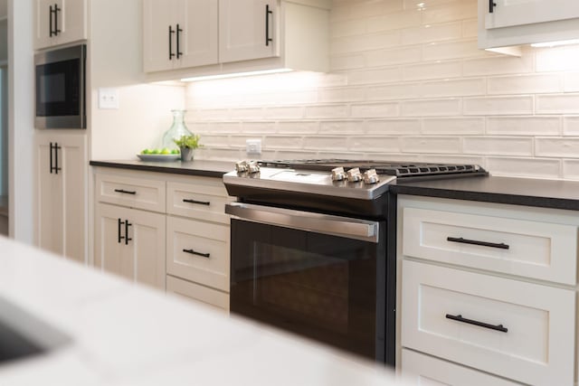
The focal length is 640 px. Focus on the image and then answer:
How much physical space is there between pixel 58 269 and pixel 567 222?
1312 mm

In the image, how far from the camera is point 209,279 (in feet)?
9.32

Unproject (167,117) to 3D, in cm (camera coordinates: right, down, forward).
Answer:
(-77, -48, 405)

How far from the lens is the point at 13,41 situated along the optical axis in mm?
4055

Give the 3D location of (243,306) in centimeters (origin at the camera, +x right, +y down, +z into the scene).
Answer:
(-18, 45, 250)

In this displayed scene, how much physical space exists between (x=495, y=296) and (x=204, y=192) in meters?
1.44

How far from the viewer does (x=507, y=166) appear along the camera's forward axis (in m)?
2.46

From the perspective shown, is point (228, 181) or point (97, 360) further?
point (228, 181)

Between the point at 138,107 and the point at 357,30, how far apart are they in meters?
1.56

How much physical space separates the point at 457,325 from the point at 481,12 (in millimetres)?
1047

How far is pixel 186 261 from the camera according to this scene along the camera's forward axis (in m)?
2.97

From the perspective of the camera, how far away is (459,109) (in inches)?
102

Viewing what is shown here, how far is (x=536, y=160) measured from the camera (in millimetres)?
2373

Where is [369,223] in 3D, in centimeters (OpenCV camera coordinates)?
(25, 10, 202)

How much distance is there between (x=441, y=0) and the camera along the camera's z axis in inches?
104

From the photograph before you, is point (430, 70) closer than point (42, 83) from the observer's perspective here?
Yes

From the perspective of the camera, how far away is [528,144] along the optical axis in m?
2.39

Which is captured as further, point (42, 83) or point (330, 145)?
point (42, 83)

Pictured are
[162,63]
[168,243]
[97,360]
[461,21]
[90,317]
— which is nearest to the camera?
[97,360]

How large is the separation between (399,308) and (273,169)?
29.8 inches

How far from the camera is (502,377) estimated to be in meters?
1.82

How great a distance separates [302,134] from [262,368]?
2.83 metres

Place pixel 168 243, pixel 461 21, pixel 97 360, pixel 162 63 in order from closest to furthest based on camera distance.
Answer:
1. pixel 97 360
2. pixel 461 21
3. pixel 168 243
4. pixel 162 63
